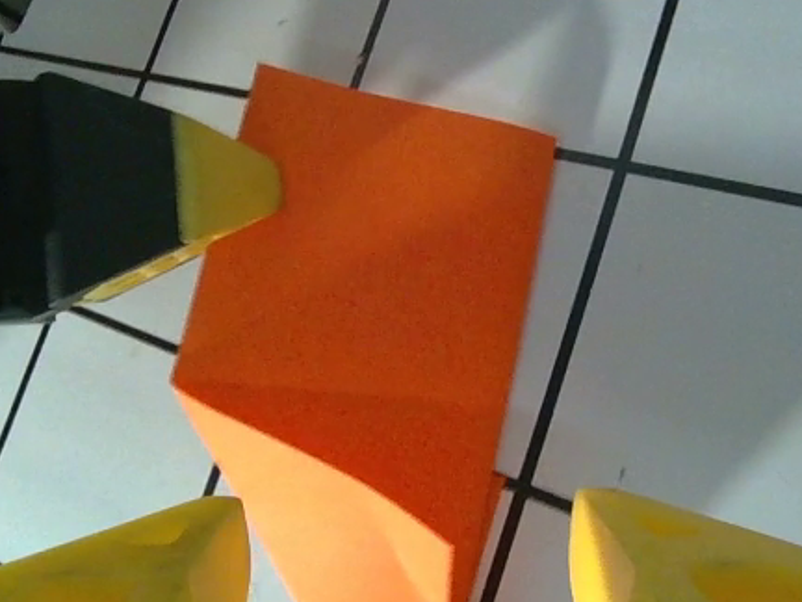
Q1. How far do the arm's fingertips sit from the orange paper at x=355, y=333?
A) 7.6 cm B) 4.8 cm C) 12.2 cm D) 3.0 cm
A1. C)

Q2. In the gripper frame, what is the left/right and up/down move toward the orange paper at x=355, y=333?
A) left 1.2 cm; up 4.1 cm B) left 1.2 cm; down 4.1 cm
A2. B)

